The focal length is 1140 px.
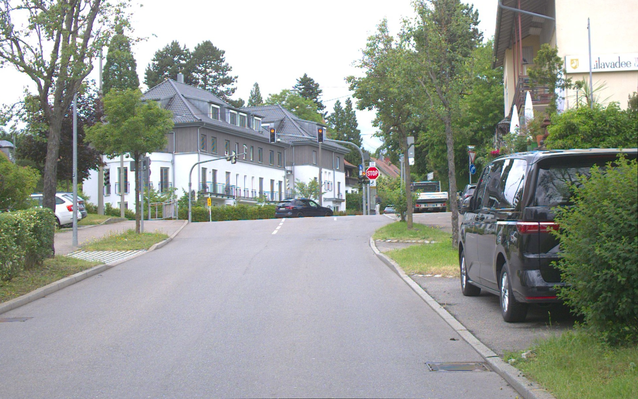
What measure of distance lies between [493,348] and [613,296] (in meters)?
2.23

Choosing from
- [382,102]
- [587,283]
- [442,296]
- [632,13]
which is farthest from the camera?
[632,13]

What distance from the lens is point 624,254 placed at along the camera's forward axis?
8.75 m

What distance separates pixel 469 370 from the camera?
9.79 meters

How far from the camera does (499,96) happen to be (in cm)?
6848

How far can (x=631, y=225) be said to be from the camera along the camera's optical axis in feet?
28.9

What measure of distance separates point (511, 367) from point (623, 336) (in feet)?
3.20

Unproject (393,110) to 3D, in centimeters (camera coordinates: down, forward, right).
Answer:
(-243, 3285, 222)

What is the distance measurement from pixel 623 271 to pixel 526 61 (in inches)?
1691

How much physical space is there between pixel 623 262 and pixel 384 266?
13557 mm

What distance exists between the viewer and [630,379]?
7982mm

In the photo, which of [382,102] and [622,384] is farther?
[382,102]

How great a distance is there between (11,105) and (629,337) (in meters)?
16.2

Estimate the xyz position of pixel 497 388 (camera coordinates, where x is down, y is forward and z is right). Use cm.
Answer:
(149, 888, 141)

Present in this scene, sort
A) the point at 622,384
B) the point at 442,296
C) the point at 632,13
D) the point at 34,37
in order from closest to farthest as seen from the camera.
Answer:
the point at 622,384
the point at 442,296
the point at 34,37
the point at 632,13

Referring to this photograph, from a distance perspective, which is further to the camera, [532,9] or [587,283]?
[532,9]

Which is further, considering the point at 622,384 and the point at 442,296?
the point at 442,296

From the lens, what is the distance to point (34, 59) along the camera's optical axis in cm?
2142

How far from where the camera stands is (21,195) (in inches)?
1451

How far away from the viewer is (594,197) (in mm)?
9293

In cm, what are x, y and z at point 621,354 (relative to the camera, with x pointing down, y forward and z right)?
(125, 906, 243)

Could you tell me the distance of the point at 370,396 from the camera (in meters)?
8.48

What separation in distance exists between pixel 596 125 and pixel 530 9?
19583mm
